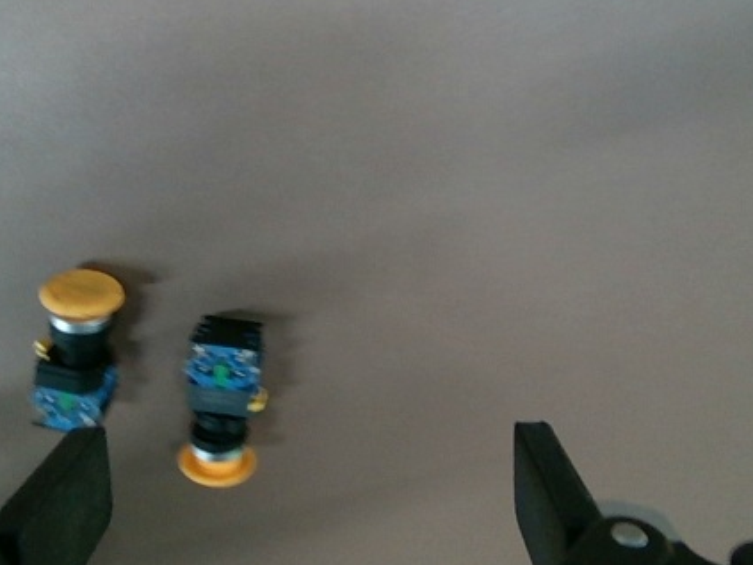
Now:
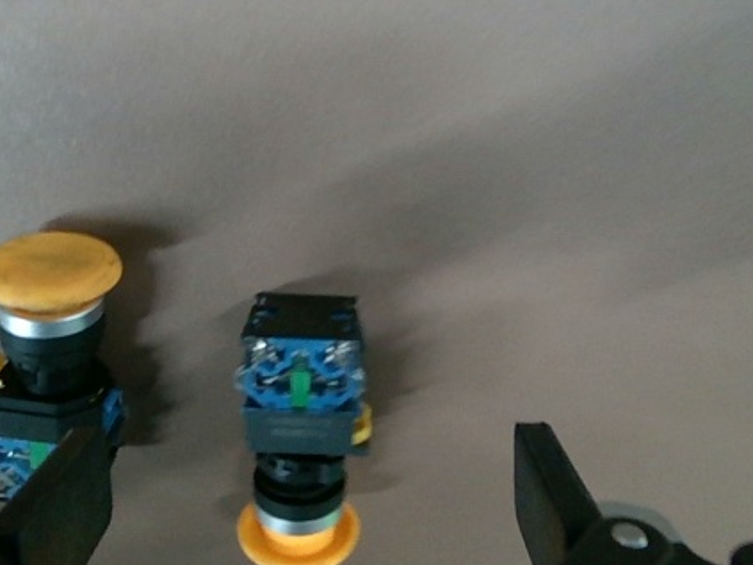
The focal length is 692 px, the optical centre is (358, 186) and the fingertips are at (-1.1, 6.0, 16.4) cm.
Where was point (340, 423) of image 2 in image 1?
[243, 397]
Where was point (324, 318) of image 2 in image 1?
[239, 335]
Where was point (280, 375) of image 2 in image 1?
[210, 366]
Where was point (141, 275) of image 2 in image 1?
[135, 299]
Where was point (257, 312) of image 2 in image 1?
[200, 328]
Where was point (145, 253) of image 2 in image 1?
[138, 286]
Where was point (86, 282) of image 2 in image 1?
[103, 304]
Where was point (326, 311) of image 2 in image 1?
[241, 330]
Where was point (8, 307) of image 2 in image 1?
[56, 314]
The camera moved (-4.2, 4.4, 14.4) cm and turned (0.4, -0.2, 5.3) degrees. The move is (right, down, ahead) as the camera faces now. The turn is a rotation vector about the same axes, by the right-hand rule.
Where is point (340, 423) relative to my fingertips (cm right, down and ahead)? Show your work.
Same point in image 1: (243, 397)
Lens distortion: small
With the camera's turn undone = (243, 397) rotated by (-0.4, 0.2, -5.3) degrees = (265, 412)
Shift in x = 265 - 340 = -75 px
Pixels from centre = 265 - 358 = -93 px
Depth = (focal length · move right - pixels from centre · move ahead) / shift = (692 · (-4.2) - (-93) · 14.4) / (-75) = (-2906.4 - (-1339.2)) / (-75) = -1567.2 / (-75) = 20.9 cm
Right of the camera = (x - centre x) · depth / focal length = (340 - 358) · 20.9 / 692 = -0.5 cm
Down from the camera = (y - centre y) · depth / focal length = (423 - 186) · 20.9 / 692 = 7.2 cm
From the fingertips = (right, down, depth) - fingertips = (-0.5, 7.2, 20.9) - (-1.1, 6.0, 16.4) = (0.6, 1.2, 4.5) cm
Between the fingers? no
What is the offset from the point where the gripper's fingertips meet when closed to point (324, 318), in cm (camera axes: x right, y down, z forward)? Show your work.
Same point in image 1: (239, 335)
Lens distortion: small
With the camera's turn undone = (239, 335) rotated by (-0.4, 0.2, -5.3) degrees = (256, 350)
Shift in x = 256 - 324 = -68 px
Pixels from centre = 256 - 358 = -102 px
Depth = (focal length · move right - pixels from centre · move ahead) / shift = (692 · (-4.2) - (-102) · 14.4) / (-68) = (-2906.4 - (-1468.8)) / (-68) = -1437.6 / (-68) = 21.1 cm
Right of the camera = (x - centre x) · depth / focal length = (324 - 358) · 21.1 / 692 = -1.0 cm
Down from the camera = (y - centre y) · depth / focal length = (318 - 186) · 21.1 / 692 = 4.0 cm
From the fingertips = (right, down, depth) - fingertips = (-1.0, 4.0, 21.1) - (-1.1, 6.0, 16.4) = (0.1, -2.0, 4.7) cm
Between the fingers? no
